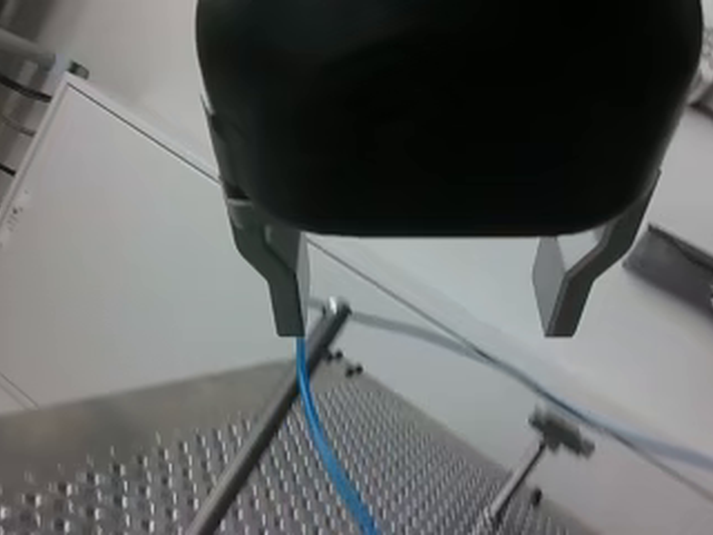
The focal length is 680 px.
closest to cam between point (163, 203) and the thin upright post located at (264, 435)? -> The thin upright post located at (264, 435).
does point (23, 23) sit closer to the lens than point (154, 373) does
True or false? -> False.
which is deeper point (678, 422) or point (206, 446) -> Point (678, 422).
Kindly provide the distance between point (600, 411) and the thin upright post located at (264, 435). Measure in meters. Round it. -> 1.0 meters.
